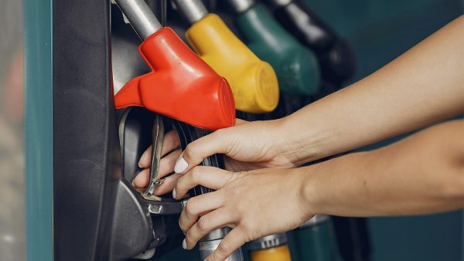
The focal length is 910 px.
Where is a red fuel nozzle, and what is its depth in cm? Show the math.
Location: (179, 84)
Edges: (139, 52), (233, 118)
Span in pixels = sqrt((233 - 139)^2 + (118 - 52)^2) = 115 px
Physical span: about 14.0 cm
Distance from the camera = focal length * physical span / span in pixels = 910 * 14.0 / 115 = 110.8 cm
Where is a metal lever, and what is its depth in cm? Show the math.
Location: (155, 157)
Edges: (151, 199), (159, 115)
Span in pixels = sqrt((159 - 151)^2 + (199 - 115)^2) = 84 px
Physical span: about 10.8 cm
Distance from the camera = focal length * physical span / span in pixels = 910 * 10.8 / 84 = 117.0 cm
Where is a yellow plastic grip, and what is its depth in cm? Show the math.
Location: (235, 65)
Edges: (197, 22), (274, 108)
Span in pixels = sqrt((274 - 197)^2 + (108 - 22)^2) = 115 px
Physical span: about 15.2 cm
Distance from the camera = focal length * physical span / span in pixels = 910 * 15.2 / 115 = 120.3 cm
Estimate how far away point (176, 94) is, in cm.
109.6
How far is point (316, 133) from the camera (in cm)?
123.8
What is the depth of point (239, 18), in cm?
128.7
